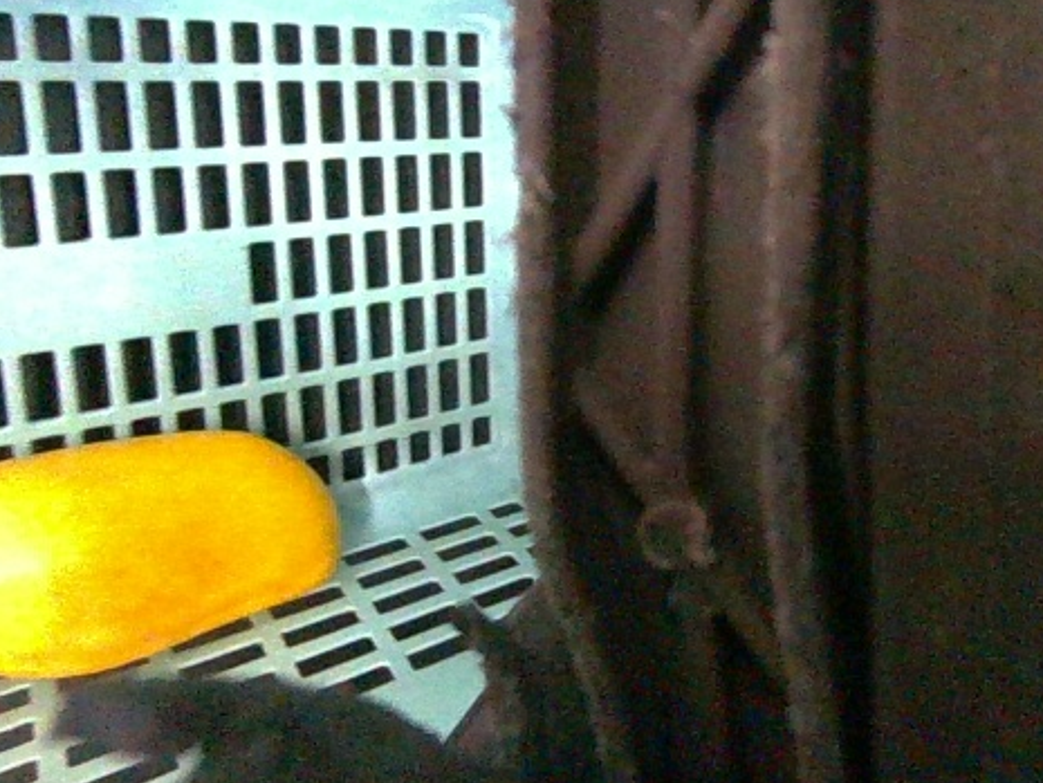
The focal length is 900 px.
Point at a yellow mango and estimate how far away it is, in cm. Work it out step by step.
Position in the image: (77, 559)
Edge pixels: (110, 442), (143, 655)
Apparent span = sqrt((143 - 110)^2 + (655 - 442)^2) = 216 px
Actual span: about 6.1 cm
Depth = focal length * actual span / apparent span = 900 * 6.1 / 216 = 25.4 cm
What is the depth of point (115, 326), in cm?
27.8
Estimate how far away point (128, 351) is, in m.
0.281
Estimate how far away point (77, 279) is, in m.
0.270
